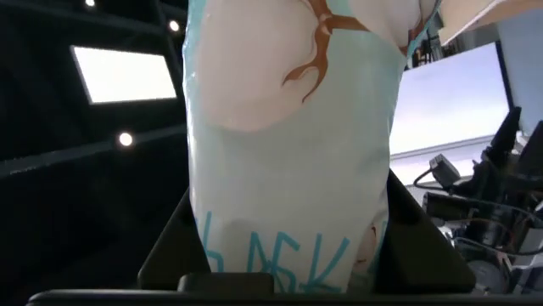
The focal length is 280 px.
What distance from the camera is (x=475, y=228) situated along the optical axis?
0.460 meters

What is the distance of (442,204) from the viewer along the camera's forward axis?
478 mm

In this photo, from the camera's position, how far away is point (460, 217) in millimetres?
470

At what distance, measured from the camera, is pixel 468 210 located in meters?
0.461

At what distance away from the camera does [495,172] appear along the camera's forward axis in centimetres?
43.3

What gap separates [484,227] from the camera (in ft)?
1.477

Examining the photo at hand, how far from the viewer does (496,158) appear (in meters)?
0.442

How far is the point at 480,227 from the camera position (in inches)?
17.90

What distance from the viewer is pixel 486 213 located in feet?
1.466
